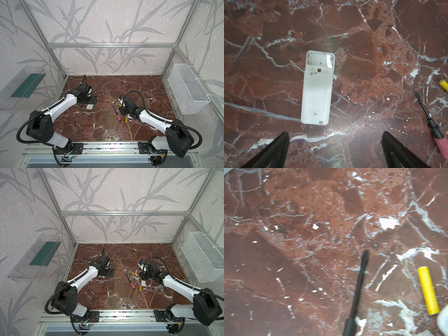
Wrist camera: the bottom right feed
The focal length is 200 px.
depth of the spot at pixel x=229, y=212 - 0.271 m
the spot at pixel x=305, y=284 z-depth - 0.216 m
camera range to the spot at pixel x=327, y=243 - 0.225 m
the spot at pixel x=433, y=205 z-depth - 0.204 m
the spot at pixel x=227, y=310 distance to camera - 0.231 m
